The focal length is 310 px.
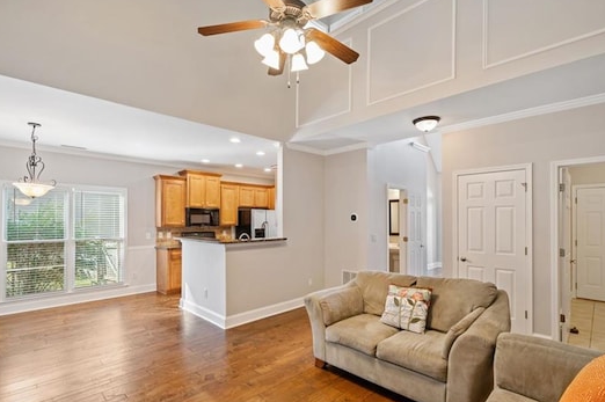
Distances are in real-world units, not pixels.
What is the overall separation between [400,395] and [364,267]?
249cm

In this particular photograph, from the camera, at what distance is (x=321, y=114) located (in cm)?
442

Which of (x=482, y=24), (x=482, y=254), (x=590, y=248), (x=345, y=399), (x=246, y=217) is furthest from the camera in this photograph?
(x=246, y=217)

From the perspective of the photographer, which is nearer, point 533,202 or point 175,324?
point 533,202

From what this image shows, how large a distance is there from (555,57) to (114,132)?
5083mm

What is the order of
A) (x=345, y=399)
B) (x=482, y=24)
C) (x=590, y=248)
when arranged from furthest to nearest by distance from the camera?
(x=590, y=248)
(x=482, y=24)
(x=345, y=399)

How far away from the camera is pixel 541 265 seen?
10.5 ft

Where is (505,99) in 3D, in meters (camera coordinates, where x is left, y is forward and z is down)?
(-2.11, 3.08, -1.05)

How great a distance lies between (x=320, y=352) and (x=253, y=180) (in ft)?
18.8

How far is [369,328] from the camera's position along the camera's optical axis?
256cm

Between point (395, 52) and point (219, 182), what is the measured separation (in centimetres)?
471

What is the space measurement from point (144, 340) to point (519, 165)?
4.85 meters

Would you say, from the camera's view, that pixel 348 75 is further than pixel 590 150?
Yes

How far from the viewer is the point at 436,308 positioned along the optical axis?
2.54 metres

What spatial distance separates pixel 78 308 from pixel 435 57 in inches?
245

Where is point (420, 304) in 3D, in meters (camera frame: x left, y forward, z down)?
(-1.02, 2.55, 0.90)

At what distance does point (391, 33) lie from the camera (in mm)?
3628

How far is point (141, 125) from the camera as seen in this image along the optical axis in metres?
4.07

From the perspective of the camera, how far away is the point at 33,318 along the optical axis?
15.1ft

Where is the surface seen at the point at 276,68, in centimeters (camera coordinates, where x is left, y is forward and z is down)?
(21, 270, -113)

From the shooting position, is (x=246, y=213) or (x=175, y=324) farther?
(x=246, y=213)

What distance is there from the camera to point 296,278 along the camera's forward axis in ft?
16.0

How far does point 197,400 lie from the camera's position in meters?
2.41
